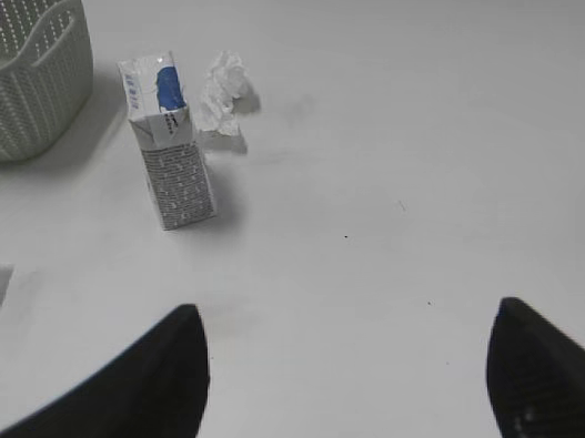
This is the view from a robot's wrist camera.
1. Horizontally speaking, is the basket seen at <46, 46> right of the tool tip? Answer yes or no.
No.
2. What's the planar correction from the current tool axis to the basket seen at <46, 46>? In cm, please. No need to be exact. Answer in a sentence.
The sideways and vertical offset from the gripper's axis to the basket seen at <46, 46> is 22 centimeters to the left and 3 centimeters up.
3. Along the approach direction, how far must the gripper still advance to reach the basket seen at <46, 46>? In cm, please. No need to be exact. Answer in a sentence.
In the pointing direction, the distance still to close between the jaws and the basket seen at <46, 46> is 34 centimeters.
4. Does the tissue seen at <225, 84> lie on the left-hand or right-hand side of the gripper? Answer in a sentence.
Horizontally, the tissue seen at <225, 84> is offset from the gripper to the left.
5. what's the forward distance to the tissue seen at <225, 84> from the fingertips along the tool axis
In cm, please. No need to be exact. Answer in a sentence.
The tissue seen at <225, 84> lies ahead of the gripper tips, along the gripper axis, by 37 centimeters.
